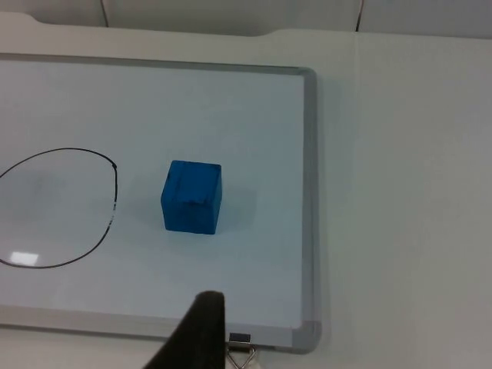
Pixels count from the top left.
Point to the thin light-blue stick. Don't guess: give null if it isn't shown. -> null
Where in the image can you see the binder clip? Don't guess: give null if it isn't shown. -> column 240, row 341
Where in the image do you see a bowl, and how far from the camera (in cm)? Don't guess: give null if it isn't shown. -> null
Give a pixel on the white table, and its distance along the optical axis in cm. Don't guess: give null if it isn't shown. -> column 407, row 193, 50.0cm
How wide is the blue cube from the gripper's point of view? In cm, please. Don't guess: give null if it isn't shown. -> 5.8
